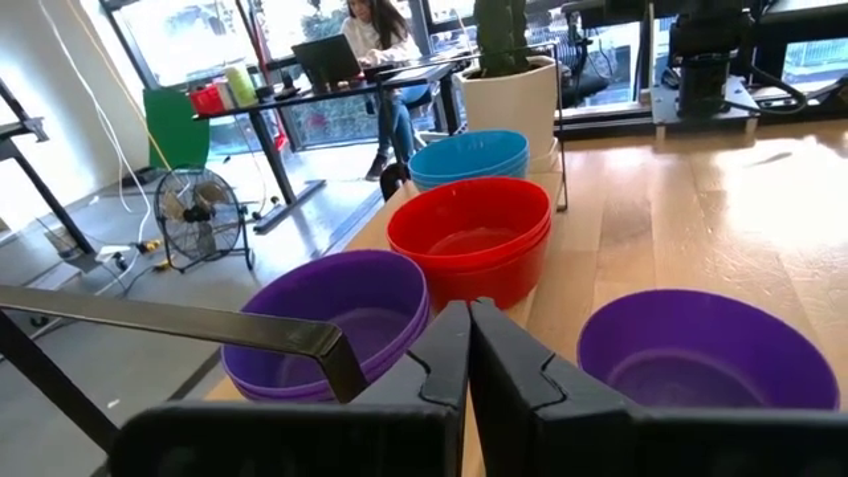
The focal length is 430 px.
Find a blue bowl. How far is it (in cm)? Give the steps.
Position in the image: (472, 154)
Endpoints: (410, 165), (528, 146)
Size in pixels = sqrt((528 - 410)^2 + (165 - 146)^2) = 120 px
Real size: about 12.1 cm
Distance = focal length * real size / size in pixels = 430 * 12.1 / 120 = 43.4 cm
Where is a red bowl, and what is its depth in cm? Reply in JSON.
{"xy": [472, 223], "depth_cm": 37.2}
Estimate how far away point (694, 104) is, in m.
0.628
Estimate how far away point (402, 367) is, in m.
0.068
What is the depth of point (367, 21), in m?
2.813
